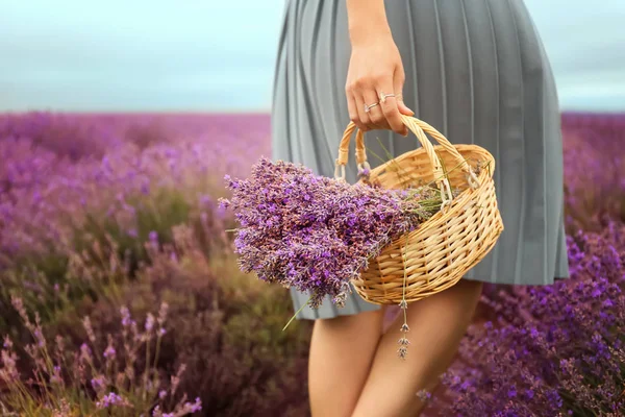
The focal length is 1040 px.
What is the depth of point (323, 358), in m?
1.83
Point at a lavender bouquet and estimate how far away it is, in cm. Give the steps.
Pixel: (317, 225)
Edge pixels: (235, 229), (440, 206)
Size in pixels = sqrt((440 - 235)^2 + (229 - 206)^2) = 206 px
True size ≈ 28.6 cm
Distance = focal length * true size / size in pixels = 1040 * 28.6 / 206 = 144.4 cm
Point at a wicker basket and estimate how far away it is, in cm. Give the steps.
Pixel: (444, 228)
Edge pixels: (410, 301), (446, 139)
Size in pixels = sqrt((446 - 410)^2 + (301 - 139)^2) = 166 px
True size ≈ 24.5 cm
Distance = focal length * true size / size in pixels = 1040 * 24.5 / 166 = 153.5 cm
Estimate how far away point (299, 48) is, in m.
1.86
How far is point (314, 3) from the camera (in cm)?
180.9
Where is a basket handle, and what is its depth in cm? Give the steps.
Pixel: (426, 146)
Edge pixels: (341, 143), (468, 163)
Size in pixels = sqrt((468 - 341)^2 + (163 - 143)^2) = 129 px
True size ≈ 19.0 cm
Distance = focal length * true size / size in pixels = 1040 * 19.0 / 129 = 153.2 cm
